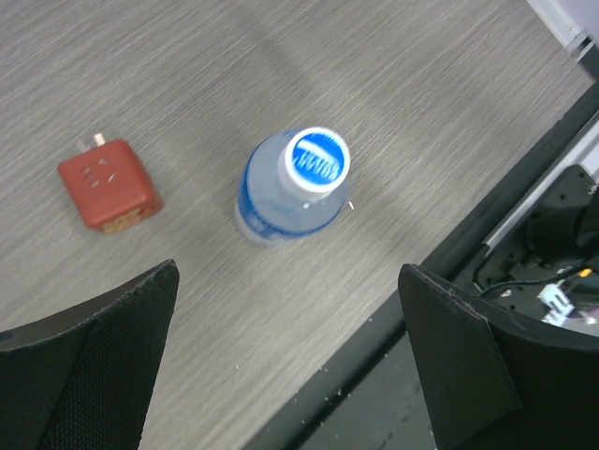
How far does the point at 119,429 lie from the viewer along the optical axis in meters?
0.100

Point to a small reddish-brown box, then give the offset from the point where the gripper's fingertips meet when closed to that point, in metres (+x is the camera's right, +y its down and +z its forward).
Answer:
(108, 185), offset (-0.147, -0.051, 0.136)

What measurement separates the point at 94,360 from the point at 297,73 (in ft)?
1.177

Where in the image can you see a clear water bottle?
[292,190]

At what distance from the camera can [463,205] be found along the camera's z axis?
407mm

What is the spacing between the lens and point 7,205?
321 mm

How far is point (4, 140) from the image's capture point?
1.070 ft

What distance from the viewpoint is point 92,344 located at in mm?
86

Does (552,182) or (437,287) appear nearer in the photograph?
(437,287)

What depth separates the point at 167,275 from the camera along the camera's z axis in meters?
0.138

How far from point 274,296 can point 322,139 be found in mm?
223

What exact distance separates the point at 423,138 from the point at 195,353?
325 mm

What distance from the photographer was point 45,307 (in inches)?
12.54

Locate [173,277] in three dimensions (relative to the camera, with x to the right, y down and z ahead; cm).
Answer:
(-5.1, 2.0, 14.7)

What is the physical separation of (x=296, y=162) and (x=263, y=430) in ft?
0.961

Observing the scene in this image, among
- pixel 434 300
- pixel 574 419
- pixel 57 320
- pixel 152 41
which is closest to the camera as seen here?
pixel 574 419

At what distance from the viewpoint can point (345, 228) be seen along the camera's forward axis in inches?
14.88

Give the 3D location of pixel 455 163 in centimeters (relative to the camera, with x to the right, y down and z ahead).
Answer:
(17.4, -7.1, 41.1)

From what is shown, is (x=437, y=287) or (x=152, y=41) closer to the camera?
(x=437, y=287)
